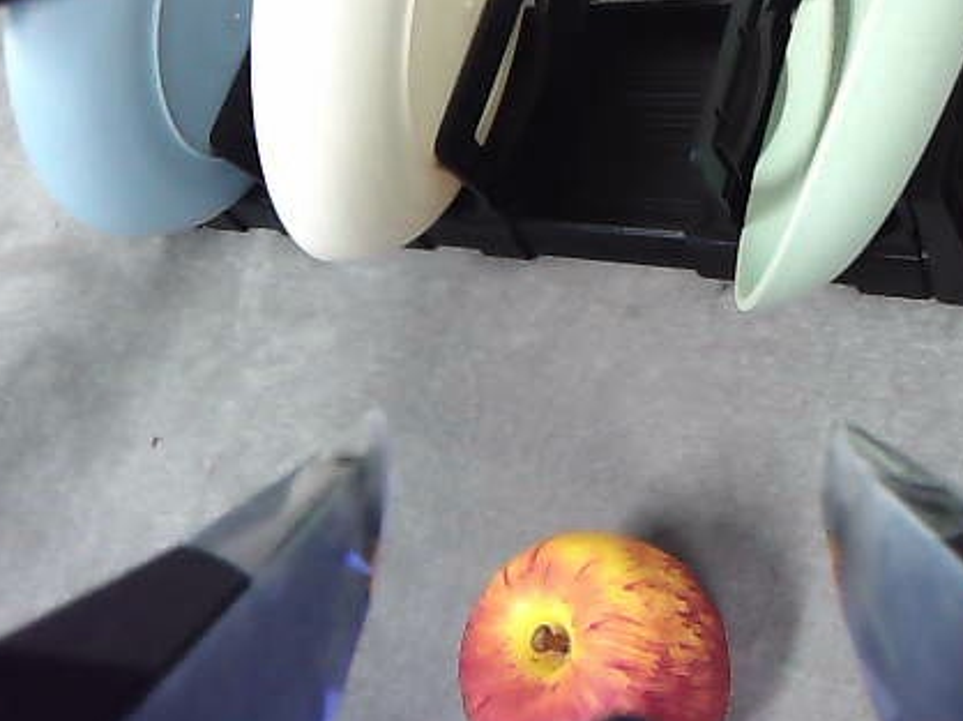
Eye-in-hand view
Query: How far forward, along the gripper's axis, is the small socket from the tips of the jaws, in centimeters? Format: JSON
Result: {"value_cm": null}
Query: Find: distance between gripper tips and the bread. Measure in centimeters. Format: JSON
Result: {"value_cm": null}
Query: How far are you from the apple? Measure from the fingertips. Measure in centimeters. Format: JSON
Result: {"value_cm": 15.9}
